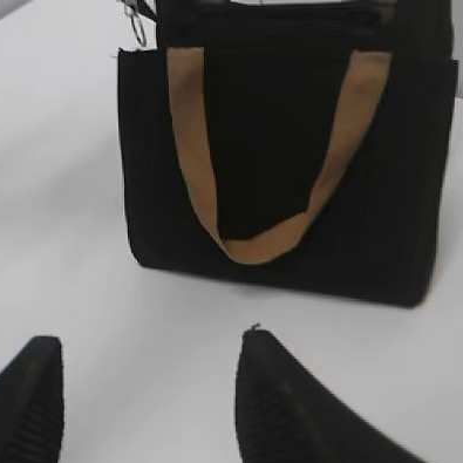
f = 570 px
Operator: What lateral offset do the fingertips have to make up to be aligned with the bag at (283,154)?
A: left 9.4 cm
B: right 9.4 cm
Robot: B: right 9.4 cm
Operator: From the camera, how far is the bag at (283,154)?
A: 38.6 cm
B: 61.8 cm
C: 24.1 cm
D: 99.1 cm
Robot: A: 38.6 cm
